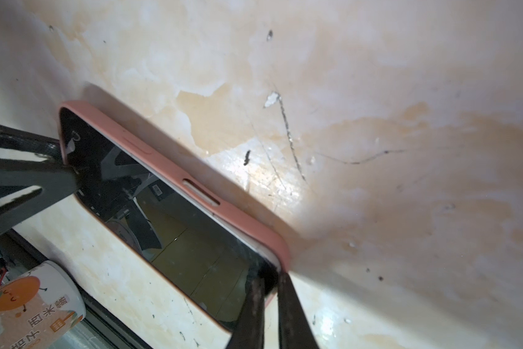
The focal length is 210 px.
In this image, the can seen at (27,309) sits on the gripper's left.
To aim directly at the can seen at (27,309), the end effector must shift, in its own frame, down.
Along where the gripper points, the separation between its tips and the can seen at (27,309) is 5.4 centimeters.
